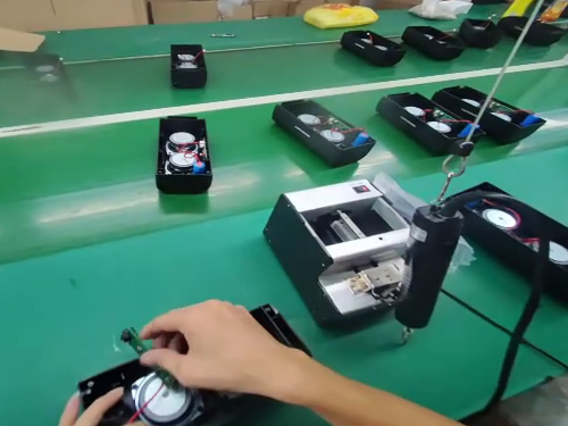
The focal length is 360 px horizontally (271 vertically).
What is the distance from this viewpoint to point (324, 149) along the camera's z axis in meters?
0.758

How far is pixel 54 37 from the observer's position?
97.5 centimetres

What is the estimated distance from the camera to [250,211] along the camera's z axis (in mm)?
666

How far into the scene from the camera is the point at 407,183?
2.914 ft

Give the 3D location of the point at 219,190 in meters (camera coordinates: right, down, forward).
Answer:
(-0.123, -0.057, 0.676)

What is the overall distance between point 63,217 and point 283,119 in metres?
0.517

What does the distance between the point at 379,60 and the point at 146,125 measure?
86.4 cm

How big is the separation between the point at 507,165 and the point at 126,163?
0.838 meters

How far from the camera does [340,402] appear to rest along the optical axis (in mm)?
316

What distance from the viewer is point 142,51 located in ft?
3.115

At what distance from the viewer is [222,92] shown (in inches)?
37.88

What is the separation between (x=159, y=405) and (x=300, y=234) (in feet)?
0.889

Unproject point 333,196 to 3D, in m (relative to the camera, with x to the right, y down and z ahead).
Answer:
(0.060, -0.030, 0.476)

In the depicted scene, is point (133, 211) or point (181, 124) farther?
point (181, 124)

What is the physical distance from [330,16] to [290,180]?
110.1cm

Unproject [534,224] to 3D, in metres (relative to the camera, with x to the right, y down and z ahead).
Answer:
(0.372, 0.017, 0.650)

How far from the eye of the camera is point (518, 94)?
1.225 metres

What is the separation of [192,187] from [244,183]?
135 mm

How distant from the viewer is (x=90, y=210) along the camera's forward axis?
564 mm
